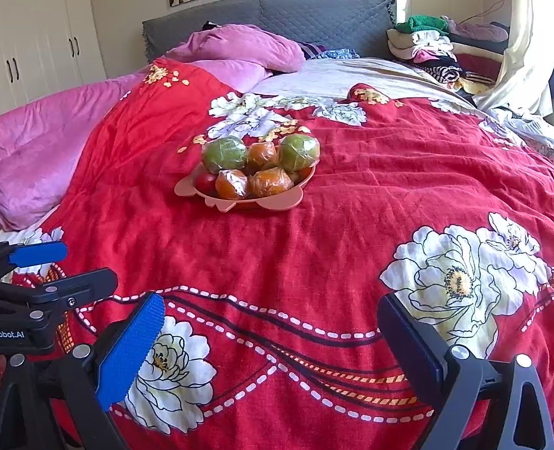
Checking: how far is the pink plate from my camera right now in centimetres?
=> 30.1 cm
